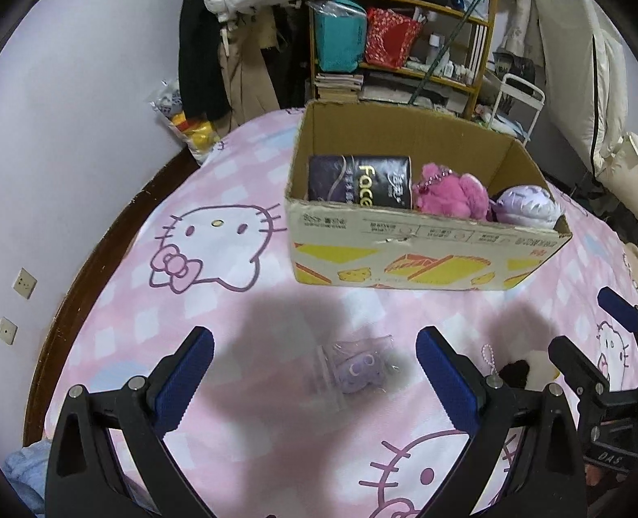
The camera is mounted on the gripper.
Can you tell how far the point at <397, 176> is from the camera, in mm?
Roughly 141 millimetres.
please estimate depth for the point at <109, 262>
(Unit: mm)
Roughly 784 millimetres.
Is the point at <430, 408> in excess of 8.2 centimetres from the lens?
Yep.
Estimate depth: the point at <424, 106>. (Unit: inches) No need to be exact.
Roughly 34 inches.
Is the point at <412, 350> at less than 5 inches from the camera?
Nope.
